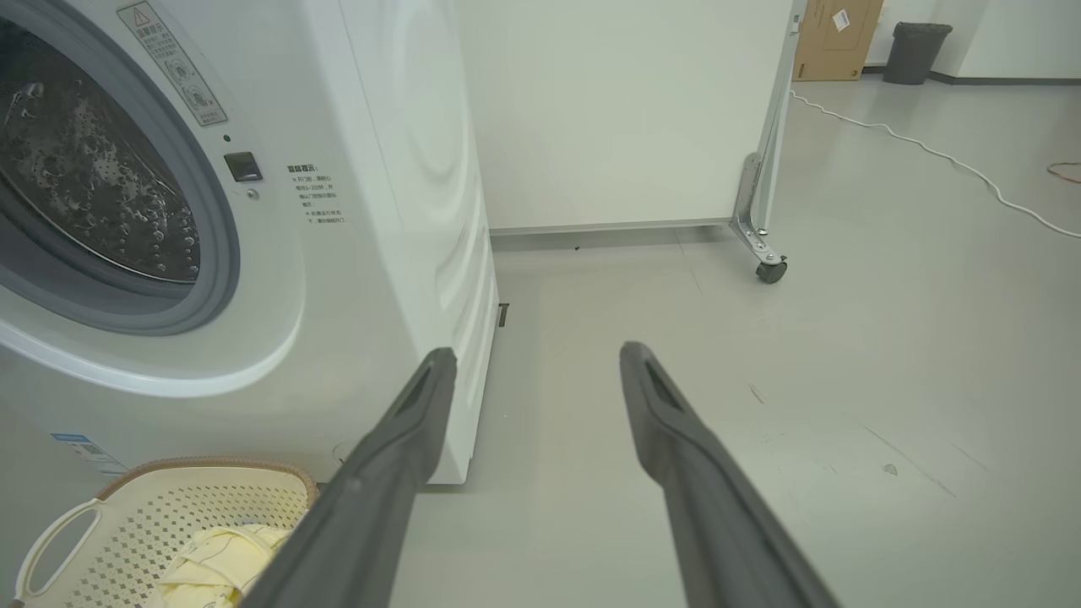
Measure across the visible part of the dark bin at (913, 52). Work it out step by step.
Real size ≈ 23.4 cm
Edges: (891, 47), (935, 57)
Apparent size = √((935 − 891)² + (57 − 47)²) = 45 px
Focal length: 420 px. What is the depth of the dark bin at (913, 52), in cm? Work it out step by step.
Distance from the camera = focal length × real size / apparent size = 420 × 23.4 / 45 = 218.4 cm
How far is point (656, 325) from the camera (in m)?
0.816
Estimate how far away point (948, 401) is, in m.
0.621
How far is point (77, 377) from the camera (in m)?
0.447
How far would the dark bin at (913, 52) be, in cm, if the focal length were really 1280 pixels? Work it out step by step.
Distance from the camera = focal length × real size / apparent size = 1280 × 23.4 / 45 = 665.6 cm
